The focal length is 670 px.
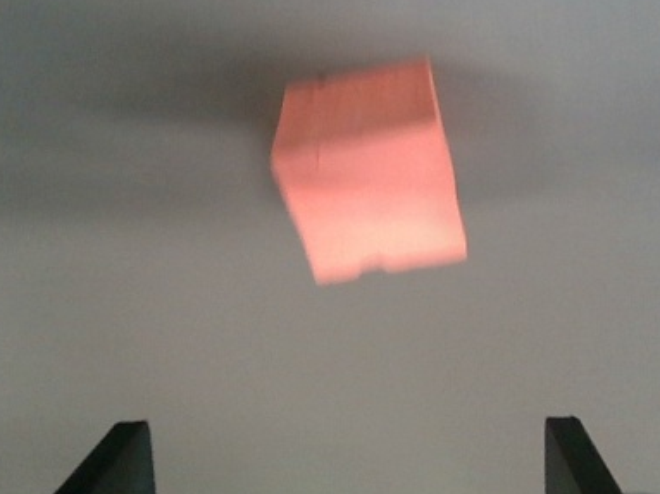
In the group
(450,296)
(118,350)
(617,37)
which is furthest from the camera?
(118,350)

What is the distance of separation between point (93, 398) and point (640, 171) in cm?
33.4

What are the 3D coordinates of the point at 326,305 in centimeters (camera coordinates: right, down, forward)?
(-0.1, 3.0, 36.0)

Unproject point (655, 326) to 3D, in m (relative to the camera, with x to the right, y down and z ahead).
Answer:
(0.177, 0.043, 0.351)

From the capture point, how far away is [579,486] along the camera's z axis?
120 millimetres

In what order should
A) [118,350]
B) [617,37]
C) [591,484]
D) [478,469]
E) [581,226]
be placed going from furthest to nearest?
[478,469], [118,350], [581,226], [617,37], [591,484]

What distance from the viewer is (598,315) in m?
0.35

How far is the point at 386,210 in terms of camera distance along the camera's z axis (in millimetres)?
250

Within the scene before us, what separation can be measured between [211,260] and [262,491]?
0.20 m

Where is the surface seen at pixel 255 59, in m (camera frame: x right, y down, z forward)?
(-0.031, -0.078, 0.276)

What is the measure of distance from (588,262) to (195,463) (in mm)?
284

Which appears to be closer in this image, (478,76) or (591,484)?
(591,484)

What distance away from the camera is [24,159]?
31.7 cm

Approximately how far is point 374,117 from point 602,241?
0.479ft

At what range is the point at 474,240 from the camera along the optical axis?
0.33 meters

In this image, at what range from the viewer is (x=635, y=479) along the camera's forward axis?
1.433 feet

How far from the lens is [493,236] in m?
0.32

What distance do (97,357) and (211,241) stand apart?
0.11 meters

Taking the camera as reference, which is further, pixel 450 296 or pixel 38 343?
pixel 38 343

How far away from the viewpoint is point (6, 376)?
414mm

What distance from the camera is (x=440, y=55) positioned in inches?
10.53

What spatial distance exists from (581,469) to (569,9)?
0.19 meters

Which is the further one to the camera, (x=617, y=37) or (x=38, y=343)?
(x=38, y=343)
